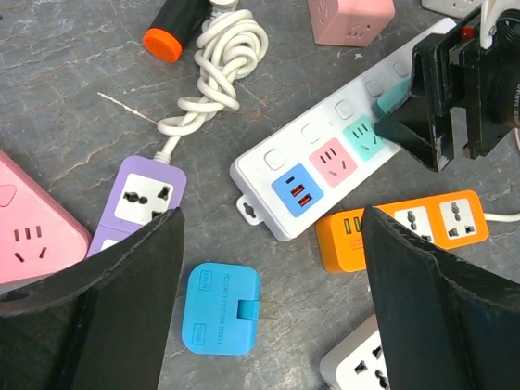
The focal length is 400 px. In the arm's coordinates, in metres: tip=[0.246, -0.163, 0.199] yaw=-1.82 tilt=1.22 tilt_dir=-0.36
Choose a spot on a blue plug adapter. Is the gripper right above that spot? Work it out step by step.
Blue plug adapter: at (224, 285)
Going straight down, the gripper lands at: (212, 262)
Error right in the picture ≈ 0.011 m
Error up in the picture ≈ -0.017 m
Picture right, in the arm's axes = (cos(yaw), sin(yaw)) = (cos(-1.82), sin(-1.82)) = (-0.247, -0.969)
Picture up, in the arm's axes = (-sin(yaw), cos(yaw)) = (0.969, -0.247)
Move = error right × picture right + error up × picture up = 0.011 × (-0.247, -0.969) + (-0.017) × (0.969, -0.247) = (-0.019, -0.006) m
New position = tip + move = (0.246, -0.163) + (-0.019, -0.006) = (0.227, -0.169) m
Distance to move = √((-0.019)² + (-0.006)²) = 0.01992 m
Lined up (within 0.02 m)? 0.01992 < 0.02, so yes
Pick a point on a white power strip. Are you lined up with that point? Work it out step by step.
White power strip: at (306, 166)
Going straight down, the gripper lands at: (212, 262)
Error right in the picture ≈ 0.073 m
Error up in the picture ≈ 0.078 m
Picture right, in the arm's axes = (cos(yaw), sin(yaw)) = (cos(-1.82), sin(-1.82)) = (-0.247, -0.969)
Picture up, in the arm's axes = (-sin(yaw), cos(yaw)) = (0.969, -0.247)
Move = error right × picture right + error up × picture up = 0.073 × (-0.247, -0.969) + 0.078 × (0.969, -0.247) = (0.058, -0.090) m
New position = tip + move = (0.246, -0.163) + (0.058, -0.090) = (0.304, -0.253) m
Distance to move = √(0.058² + (-0.090)²) = 0.107 m
Lined up (within 0.02 m)? 0.107 ≥ 0.02, so no
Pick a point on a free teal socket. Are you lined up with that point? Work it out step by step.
Free teal socket: at (366, 143)
Going straight down, the gripper lands at: (212, 262)
Error right in the picture ≈ 0.130 m
Error up in the picture ≈ 0.105 m
Picture right, in the arm's axes = (cos(yaw), sin(yaw)) = (cos(-1.82), sin(-1.82)) = (-0.247, -0.969)
Picture up, in the arm's axes = (-sin(yaw), cos(yaw)) = (0.969, -0.247)
Move = error right × picture right + error up × picture up = 0.130 × (-0.247, -0.969) + 0.105 × (0.969, -0.247) = (0.070, -0.152) m
New position = tip + move = (0.246, -0.163) + (0.070, -0.152) = (0.316, -0.315) m
Distance to move = √(0.070² + (-0.152)²) = 0.167 m
Lined up (within 0.02 m)? 0.167 ≥ 0.02, so no
